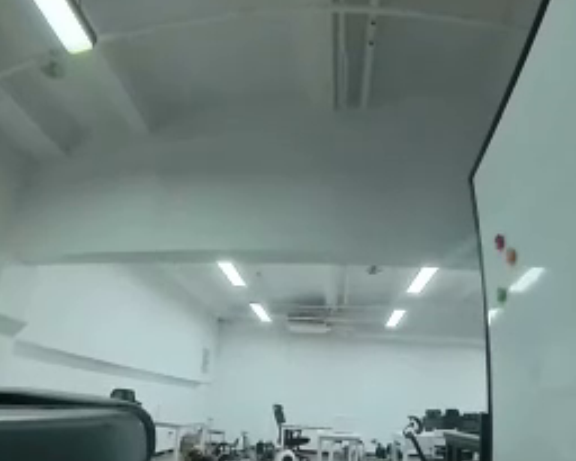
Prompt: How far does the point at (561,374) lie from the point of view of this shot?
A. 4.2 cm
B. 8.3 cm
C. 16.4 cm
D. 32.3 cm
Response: D.

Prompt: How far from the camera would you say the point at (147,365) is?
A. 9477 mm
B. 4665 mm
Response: B.

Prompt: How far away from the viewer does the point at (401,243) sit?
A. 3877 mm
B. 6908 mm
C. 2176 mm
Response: C.

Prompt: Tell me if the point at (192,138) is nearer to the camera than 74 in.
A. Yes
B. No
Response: B.

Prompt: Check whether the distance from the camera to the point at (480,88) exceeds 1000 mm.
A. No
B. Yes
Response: B.

